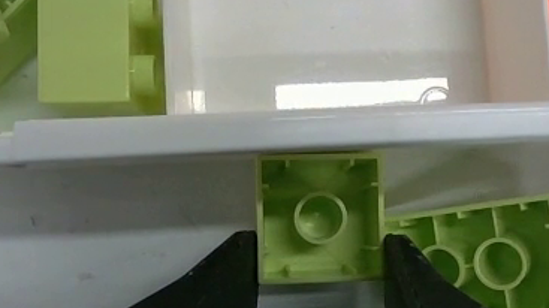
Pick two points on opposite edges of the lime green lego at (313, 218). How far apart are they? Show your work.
True size ≈ 3.1 cm
Opposite edges: (258, 218), (382, 218)
Size in pixels = 382 - 258 = 124 px
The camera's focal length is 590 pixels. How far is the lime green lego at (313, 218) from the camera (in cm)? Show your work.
Depth = focal length · true size / size in pixels = 590 · 3.1 / 124 = 14.8 cm
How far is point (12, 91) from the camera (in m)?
0.154
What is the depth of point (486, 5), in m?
0.170
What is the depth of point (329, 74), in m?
0.166
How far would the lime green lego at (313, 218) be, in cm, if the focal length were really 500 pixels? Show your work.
Depth = focal length · true size / size in pixels = 500 · 3.1 / 124 = 12.5 cm
